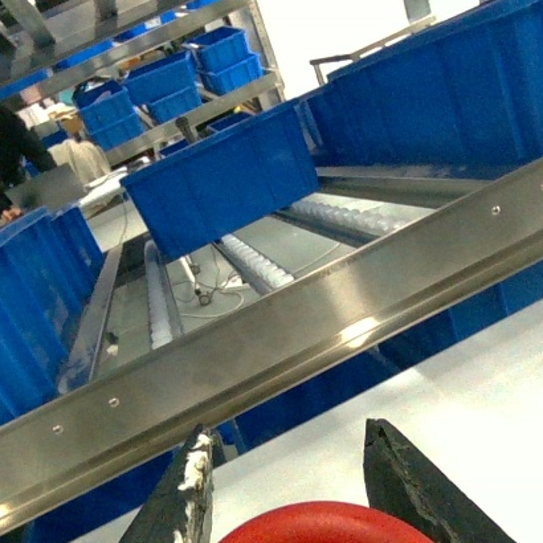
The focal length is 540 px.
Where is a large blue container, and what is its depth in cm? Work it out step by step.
Pixel: (252, 168)
Opposite edges: (145, 220), (305, 143)
Size in the image = sqrt((305 - 145)**2 + (220 - 143)**2) = 178 px
Actual size ~ 32.4 cm
Depth = focal length * actual size / size in the image = 540 * 32.4 / 178 = 98.3 cm
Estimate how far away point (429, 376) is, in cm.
58.8
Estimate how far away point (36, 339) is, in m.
0.541
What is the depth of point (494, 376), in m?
0.551
